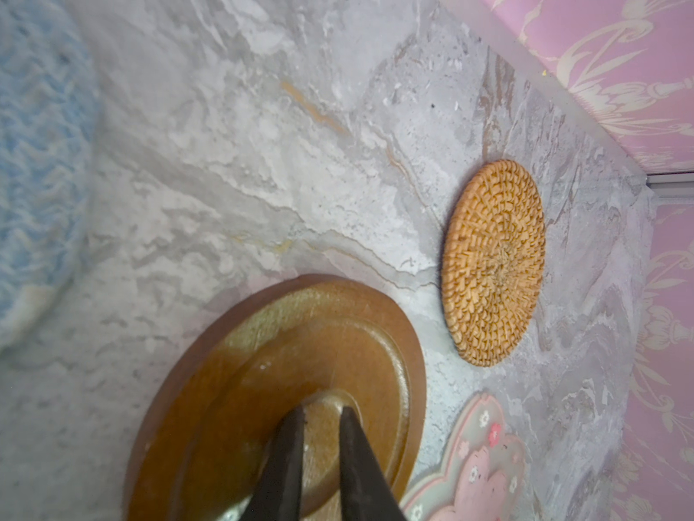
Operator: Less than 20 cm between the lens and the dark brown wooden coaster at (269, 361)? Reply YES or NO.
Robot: YES.
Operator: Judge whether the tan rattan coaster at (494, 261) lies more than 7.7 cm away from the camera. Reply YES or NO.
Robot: YES.
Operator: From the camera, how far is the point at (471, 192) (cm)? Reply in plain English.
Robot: Looks like 14.7 cm.
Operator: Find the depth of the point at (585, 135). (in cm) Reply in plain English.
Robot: I'd say 24.9 cm.
